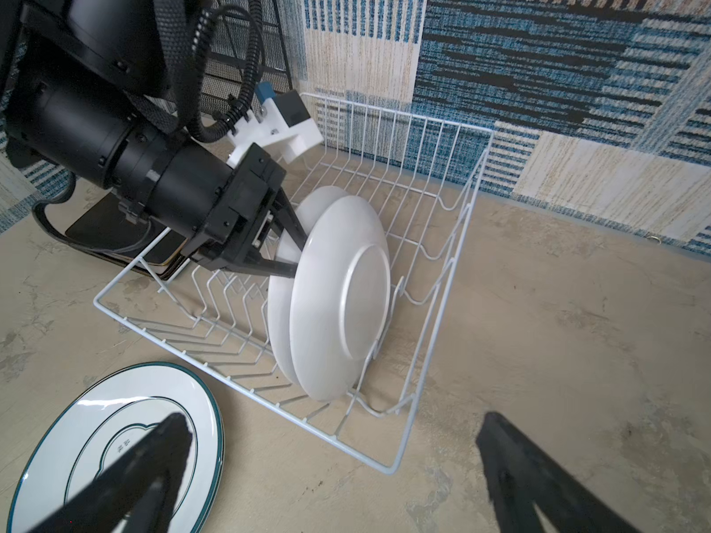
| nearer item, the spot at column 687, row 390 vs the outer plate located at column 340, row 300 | The outer plate located at column 340, row 300. |
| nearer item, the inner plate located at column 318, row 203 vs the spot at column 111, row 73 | The spot at column 111, row 73. |
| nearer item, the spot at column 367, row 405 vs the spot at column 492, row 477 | The spot at column 492, row 477. |
